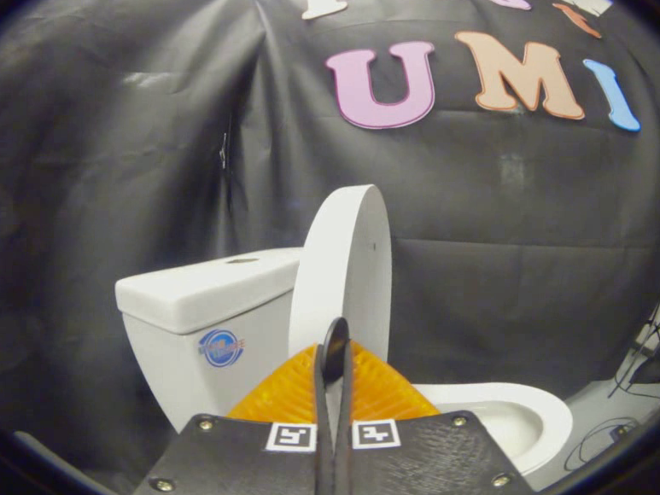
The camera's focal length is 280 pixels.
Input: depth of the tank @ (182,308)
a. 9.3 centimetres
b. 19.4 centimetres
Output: b
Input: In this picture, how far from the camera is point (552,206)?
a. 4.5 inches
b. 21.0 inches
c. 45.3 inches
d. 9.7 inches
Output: b
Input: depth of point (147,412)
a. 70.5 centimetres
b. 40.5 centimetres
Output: b
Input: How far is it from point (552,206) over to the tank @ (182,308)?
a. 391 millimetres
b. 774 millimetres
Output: b
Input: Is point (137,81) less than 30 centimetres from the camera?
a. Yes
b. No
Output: b
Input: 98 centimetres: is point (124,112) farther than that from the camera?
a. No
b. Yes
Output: a
